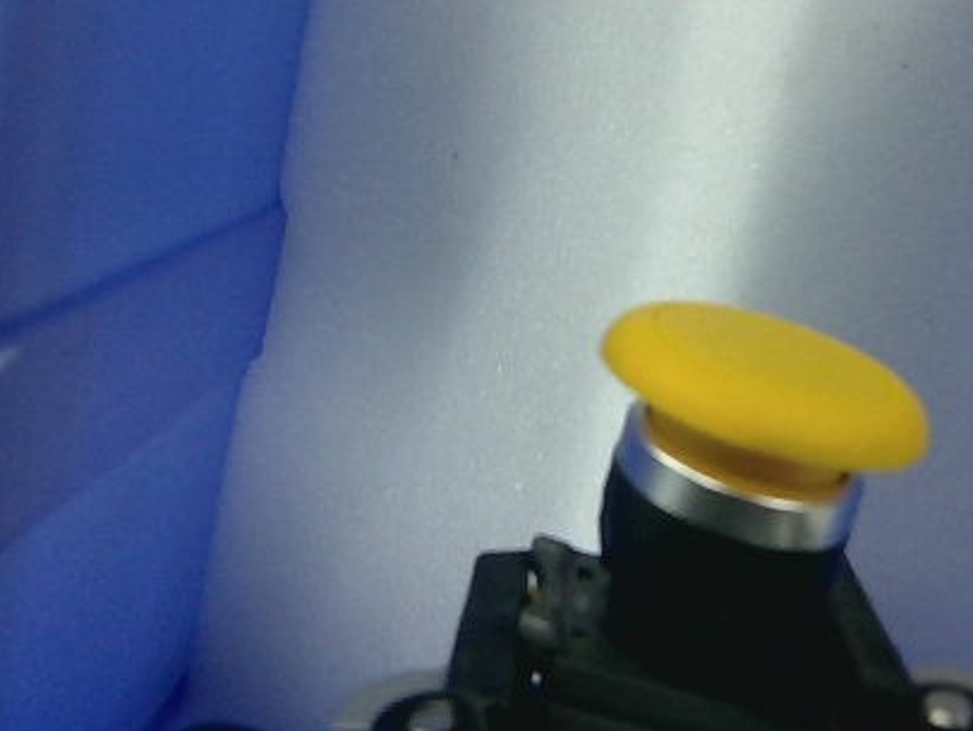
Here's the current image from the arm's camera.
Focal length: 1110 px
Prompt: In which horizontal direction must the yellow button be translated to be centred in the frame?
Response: left

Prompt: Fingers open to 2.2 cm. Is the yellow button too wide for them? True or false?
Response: true

